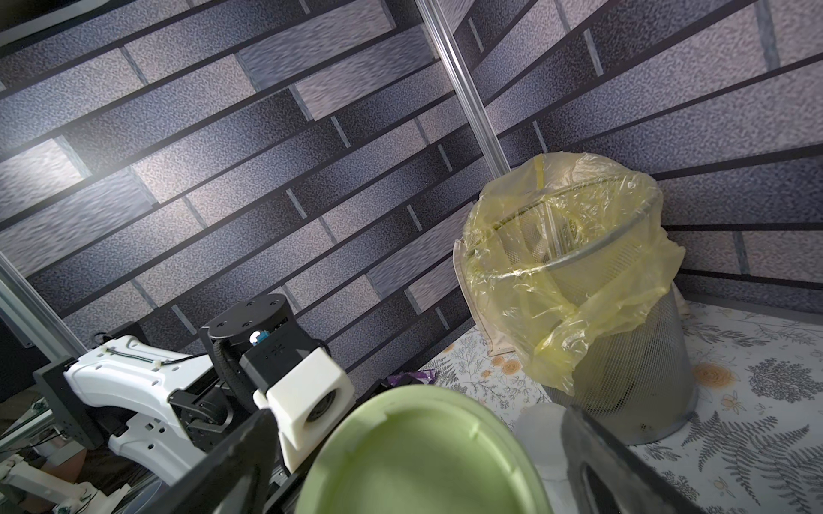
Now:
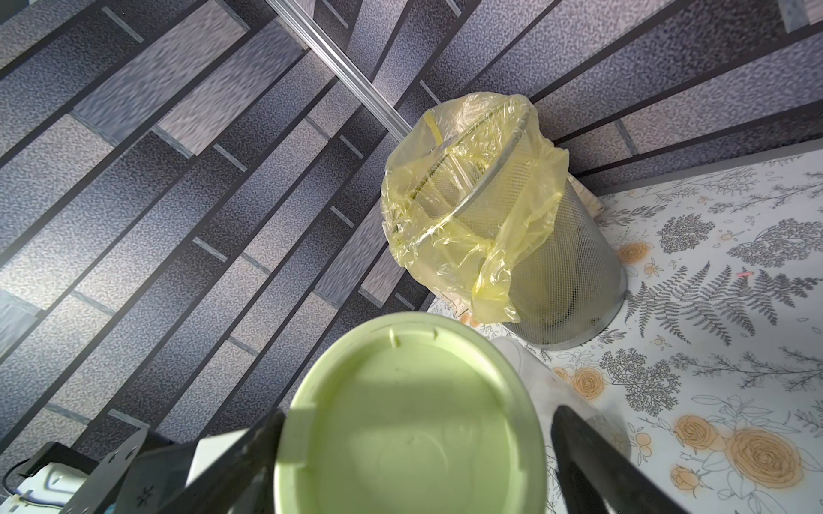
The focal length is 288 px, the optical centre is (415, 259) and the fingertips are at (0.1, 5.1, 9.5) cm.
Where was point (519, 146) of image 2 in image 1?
[637, 227]
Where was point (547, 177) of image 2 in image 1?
[654, 268]
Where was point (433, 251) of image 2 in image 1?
[509, 291]
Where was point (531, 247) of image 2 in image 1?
[615, 330]
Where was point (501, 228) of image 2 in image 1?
[589, 299]
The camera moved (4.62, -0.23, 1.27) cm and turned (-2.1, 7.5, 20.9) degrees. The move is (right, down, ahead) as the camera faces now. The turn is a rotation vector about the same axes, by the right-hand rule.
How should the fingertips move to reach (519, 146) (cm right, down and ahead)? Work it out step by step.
In image 1: (637, 227)
Lens distortion: small
Without the rotation = (637, 227) rotated by (2.1, -7.5, -20.9) degrees = (559, 154)
Disparity in x = 559 - 519 = 40 px
Pixels from centre = 559 - 415 = 144 px
Depth = (focal length * move right - pixels from centre * move ahead) / disparity = (288 * 4.62 - 144 * 1.27) / 40 = (1330.56 - 182.88) / 40 = 1147.68 / 40 = 28.7 cm
Right of the camera ~ 10.4 cm
Down from the camera ~ -10.5 cm
From the fingertips = (right, down, depth) - fingertips = (10.4, -10.5, 28.7) - (0.1, 5.1, 9.5) = (10.3, -15.6, 19.2) cm
Between the fingers? no
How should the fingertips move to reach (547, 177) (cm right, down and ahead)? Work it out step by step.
In image 1: (654, 268)
Lens distortion: small
Without the rotation = (654, 268) rotated by (2.1, -7.5, -20.9) degrees = (585, 185)
Disparity in x = 585 - 547 = 38 px
Pixels from centre = 585 - 415 = 170 px
Depth = (focal length * move right - pixels from centre * move ahead) / disparity = (288 * 4.62 - 170 * 1.27) / 38 = (1330.56 - 215.9) / 38 = 1114.66 / 38 = 29.3 cm
Right of the camera ~ 13.4 cm
Down from the camera ~ -7.7 cm
From the fingertips = (right, down, depth) - fingertips = (13.4, -7.7, 29.3) - (0.1, 5.1, 9.5) = (13.3, -12.8, 19.8) cm
Between the fingers? no
